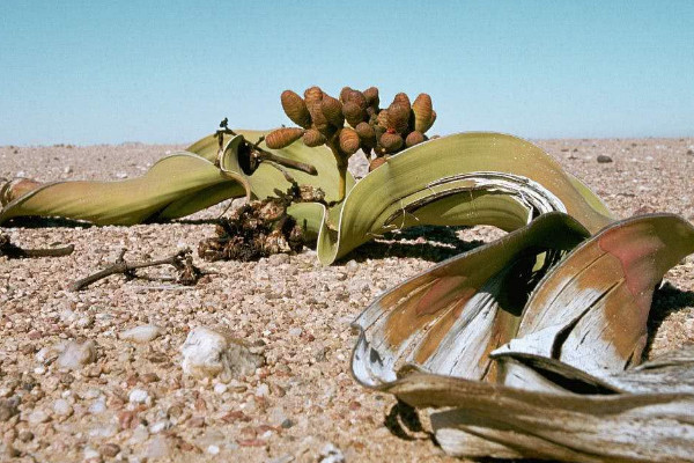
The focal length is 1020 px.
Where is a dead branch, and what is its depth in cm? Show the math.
Pixel: (131, 267)
Edge pixels: (69, 286), (211, 272)
Span in pixels = √((211 − 69)² + (286 − 272)²) = 143 px
Physical span ≈ 15.9 cm
Distance from the camera = focal length × physical span / span in pixels = 1020 × 15.9 / 143 = 113.4 cm
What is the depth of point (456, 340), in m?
0.867
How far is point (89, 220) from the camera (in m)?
1.417
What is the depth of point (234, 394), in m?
0.886
